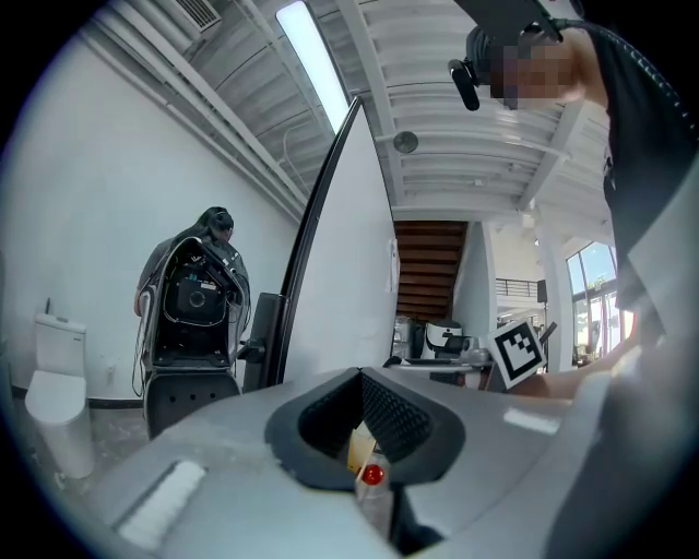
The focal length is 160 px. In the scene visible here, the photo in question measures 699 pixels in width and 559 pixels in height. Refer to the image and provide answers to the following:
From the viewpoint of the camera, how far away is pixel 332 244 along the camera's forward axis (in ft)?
0.863

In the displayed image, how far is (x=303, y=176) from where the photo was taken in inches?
77.33

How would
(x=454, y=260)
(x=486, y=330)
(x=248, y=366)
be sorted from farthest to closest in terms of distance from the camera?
(x=454, y=260) > (x=486, y=330) > (x=248, y=366)

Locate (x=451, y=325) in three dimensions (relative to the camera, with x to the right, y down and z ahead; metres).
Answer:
(1.475, 0.652, 2.221)

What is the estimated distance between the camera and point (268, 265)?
6.540ft

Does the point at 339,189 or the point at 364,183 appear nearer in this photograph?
the point at 339,189

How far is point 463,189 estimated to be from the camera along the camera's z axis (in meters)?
1.660

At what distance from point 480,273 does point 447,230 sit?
2.553 feet

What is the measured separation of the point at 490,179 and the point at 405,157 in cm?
104.5

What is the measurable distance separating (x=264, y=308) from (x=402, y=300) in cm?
323.2

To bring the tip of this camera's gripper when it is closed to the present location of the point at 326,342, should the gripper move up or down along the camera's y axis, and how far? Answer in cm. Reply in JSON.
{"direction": "down", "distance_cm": 4.8}

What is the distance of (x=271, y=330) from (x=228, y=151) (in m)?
2.268

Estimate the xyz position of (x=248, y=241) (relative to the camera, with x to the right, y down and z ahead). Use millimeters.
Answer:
(-1220, -476, 1704)

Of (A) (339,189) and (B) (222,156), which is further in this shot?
(B) (222,156)

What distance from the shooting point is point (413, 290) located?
2996mm

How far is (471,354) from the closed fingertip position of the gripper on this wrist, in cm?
16.9

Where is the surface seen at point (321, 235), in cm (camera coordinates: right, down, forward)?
(-4.5, -6.8, 22.9)

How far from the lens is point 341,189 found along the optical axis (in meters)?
0.274

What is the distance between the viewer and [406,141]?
1.023 meters

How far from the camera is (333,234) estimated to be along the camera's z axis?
265 mm

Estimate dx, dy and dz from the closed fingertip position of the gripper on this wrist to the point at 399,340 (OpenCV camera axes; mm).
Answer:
(685, 818, 2255)

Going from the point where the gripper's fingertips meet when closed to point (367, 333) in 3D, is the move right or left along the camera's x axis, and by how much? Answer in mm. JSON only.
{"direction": "right", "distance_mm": 39}

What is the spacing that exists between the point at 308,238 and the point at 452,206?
7.090 feet

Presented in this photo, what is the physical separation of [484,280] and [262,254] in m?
2.761

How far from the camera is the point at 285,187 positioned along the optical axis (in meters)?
1.738

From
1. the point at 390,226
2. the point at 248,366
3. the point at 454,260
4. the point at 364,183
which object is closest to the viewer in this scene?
the point at 248,366

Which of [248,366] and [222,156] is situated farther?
[222,156]
